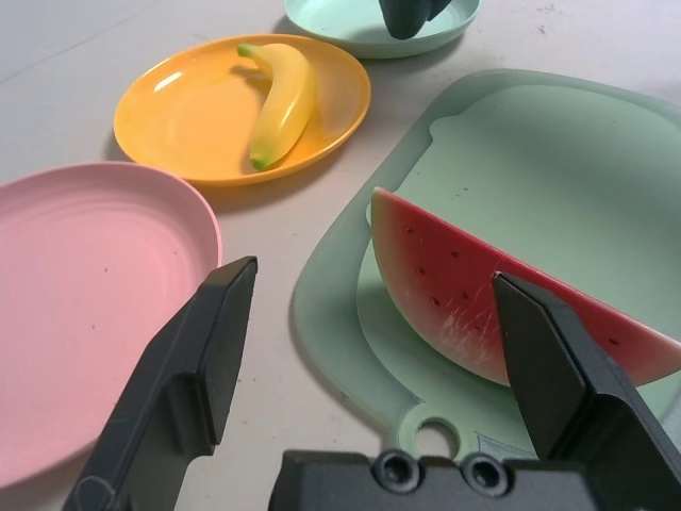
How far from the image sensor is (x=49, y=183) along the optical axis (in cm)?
26.9

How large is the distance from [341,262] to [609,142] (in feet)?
0.73

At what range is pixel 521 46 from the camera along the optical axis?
39.6 centimetres

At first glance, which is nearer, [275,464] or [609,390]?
[609,390]

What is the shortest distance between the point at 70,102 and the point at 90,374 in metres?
0.28

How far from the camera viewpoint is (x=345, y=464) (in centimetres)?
5.9

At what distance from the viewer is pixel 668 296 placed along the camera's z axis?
0.22 m

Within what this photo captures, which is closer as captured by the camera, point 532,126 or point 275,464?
point 275,464

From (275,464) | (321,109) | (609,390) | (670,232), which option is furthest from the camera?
(321,109)

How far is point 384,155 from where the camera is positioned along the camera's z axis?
0.30 m

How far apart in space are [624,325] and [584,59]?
34.2 cm

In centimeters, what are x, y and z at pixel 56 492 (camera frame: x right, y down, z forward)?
(-11.8, 9.8, 17.4)

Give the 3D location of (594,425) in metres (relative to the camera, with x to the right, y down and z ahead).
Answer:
(0.049, 0.032, 0.080)

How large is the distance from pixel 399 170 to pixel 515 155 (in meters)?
0.08

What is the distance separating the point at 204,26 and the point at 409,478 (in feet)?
1.64

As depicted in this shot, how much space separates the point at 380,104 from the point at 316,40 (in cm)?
9.4

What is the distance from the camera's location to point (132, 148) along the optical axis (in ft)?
0.97

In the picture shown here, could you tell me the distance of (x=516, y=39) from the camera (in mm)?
405

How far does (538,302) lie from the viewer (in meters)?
0.10

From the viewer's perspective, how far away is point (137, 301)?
226 mm

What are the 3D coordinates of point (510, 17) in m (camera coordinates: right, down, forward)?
(0.178, -0.250, 0.432)

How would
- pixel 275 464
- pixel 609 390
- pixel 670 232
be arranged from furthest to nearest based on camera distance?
pixel 670 232
pixel 275 464
pixel 609 390
